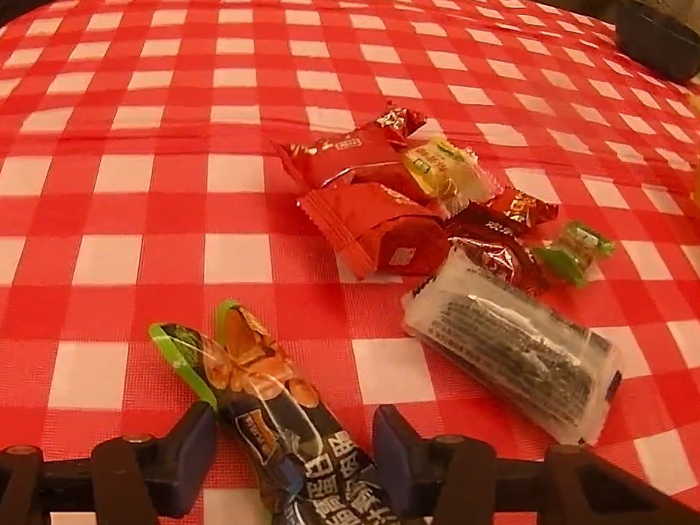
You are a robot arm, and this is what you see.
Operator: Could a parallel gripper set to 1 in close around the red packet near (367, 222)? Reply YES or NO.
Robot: NO
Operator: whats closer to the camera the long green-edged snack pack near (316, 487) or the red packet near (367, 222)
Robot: The long green-edged snack pack is the nearer one.
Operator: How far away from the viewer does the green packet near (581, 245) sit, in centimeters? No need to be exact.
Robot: 23 cm or so.
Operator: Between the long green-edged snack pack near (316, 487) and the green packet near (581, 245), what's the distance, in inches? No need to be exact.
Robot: Around 7 in, point to point.
